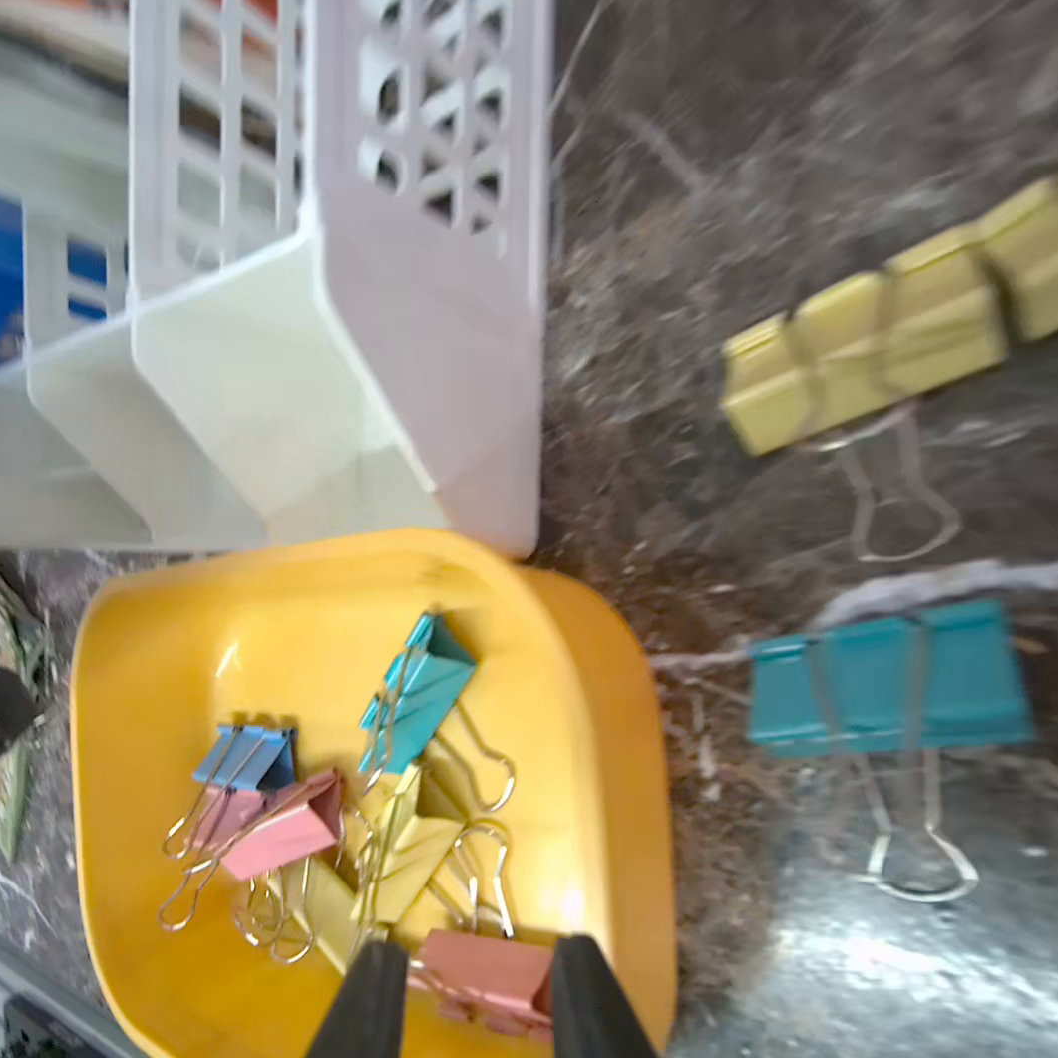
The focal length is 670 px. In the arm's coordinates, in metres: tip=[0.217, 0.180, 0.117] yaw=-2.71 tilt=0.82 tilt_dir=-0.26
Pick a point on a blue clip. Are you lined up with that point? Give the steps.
Blue clip: at (431, 667)
Where the gripper would land if lowered straight down: (620, 881)
Gap right in the image ≈ -0.090 m
Gap up in the image ≈ 0.032 m
Image right, in the arm's axes = (cos(yaw), sin(yaw)) = (cos(-2.71), sin(-2.71)) = (-0.908, -0.418)
Image up, in the arm's axes = (-sin(yaw), cos(yaw)) = (0.418, -0.908)
Move = gap right × image right + gap up × image up = -0.090 × (-0.908, -0.418) + 0.032 × (0.418, -0.908) = (0.095, 0.009) m
Target = tip + move = (0.217, 0.180) + (0.095, 0.009) = (0.312, 0.189) m
Distance to move = √(0.095² + 0.009²) = 0.095 m
Lined up (within 0.02 m)? 0.095 ≥ 0.02, so no
